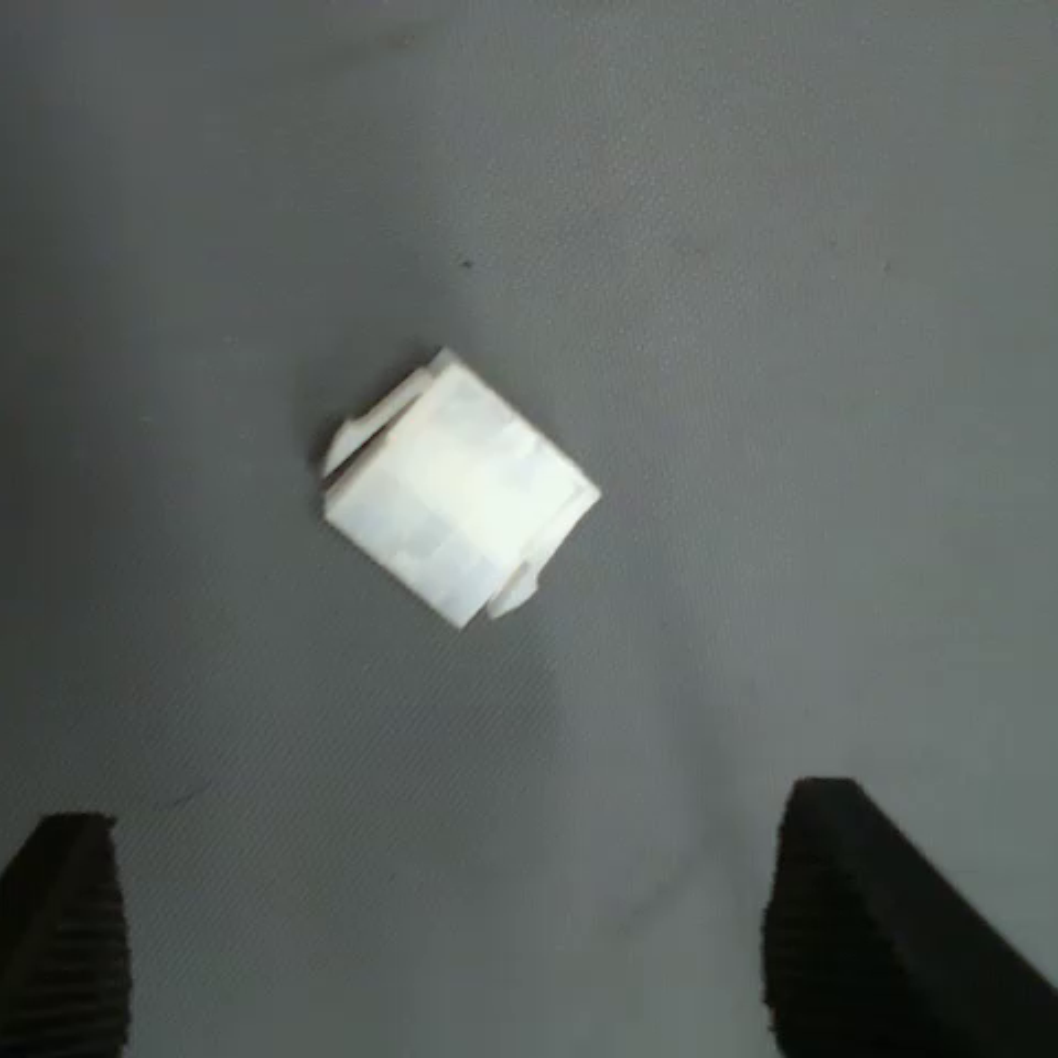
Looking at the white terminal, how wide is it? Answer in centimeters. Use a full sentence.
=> A grasp on the white terminal requires a jaw opening of about 2.9 centimetres.
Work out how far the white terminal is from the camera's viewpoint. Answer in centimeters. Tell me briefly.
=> The camera depth at the white terminal is 16.1 centimetres.
